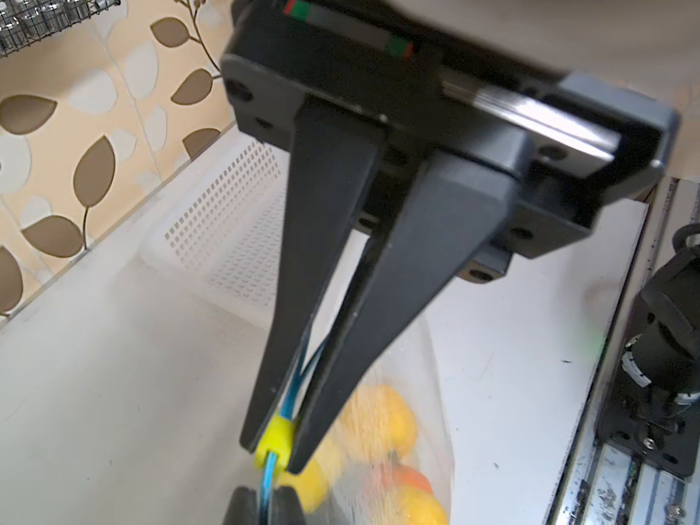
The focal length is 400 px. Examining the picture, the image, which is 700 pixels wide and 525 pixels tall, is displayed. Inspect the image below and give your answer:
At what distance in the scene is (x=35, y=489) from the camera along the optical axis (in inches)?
14.91

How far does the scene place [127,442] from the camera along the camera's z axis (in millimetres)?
417

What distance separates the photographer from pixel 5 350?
49.2 centimetres

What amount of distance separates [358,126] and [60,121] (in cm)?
66.1

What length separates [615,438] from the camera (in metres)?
0.432

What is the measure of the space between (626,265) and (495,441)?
0.289m

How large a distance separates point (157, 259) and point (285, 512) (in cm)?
45.1

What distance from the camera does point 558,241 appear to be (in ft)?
0.415

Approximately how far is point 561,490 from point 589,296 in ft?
0.749

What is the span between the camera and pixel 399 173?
4.22 inches

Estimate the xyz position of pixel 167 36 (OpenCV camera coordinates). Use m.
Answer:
(-0.326, -0.376, 0.671)

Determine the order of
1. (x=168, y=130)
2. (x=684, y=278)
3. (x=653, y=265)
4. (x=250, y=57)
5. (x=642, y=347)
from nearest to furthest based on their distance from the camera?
1. (x=250, y=57)
2. (x=684, y=278)
3. (x=642, y=347)
4. (x=653, y=265)
5. (x=168, y=130)

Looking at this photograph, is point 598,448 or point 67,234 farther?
point 67,234

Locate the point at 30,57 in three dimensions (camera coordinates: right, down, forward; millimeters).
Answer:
(-444, -270, 485)

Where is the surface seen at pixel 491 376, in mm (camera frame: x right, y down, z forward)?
(150, 120, 480)

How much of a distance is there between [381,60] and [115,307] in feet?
1.916

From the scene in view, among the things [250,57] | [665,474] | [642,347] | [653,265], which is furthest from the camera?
[653,265]

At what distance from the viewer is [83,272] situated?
0.587 metres

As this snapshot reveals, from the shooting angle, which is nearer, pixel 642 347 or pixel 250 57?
pixel 250 57

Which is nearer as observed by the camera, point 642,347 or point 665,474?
point 665,474

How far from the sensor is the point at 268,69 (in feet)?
0.293

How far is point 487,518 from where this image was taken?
0.392 meters
